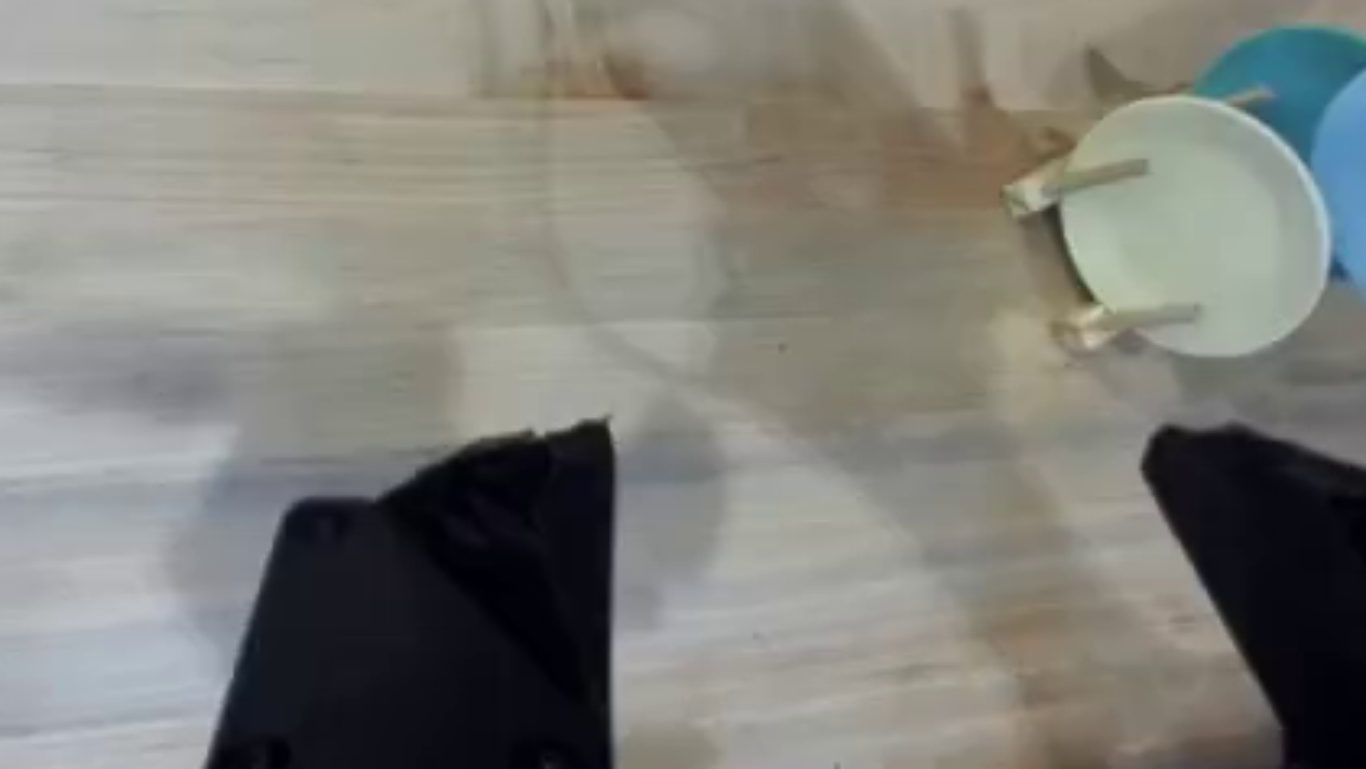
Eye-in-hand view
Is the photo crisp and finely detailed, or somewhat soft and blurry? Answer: The photo is somewhat soft and blurry.
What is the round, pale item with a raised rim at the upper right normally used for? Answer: Serving or holding food
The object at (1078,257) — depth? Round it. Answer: ~0.54 m
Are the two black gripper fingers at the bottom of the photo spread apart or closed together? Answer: Spread apart
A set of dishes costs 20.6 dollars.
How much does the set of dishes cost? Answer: The set of dishes costs 20.6 dollars.
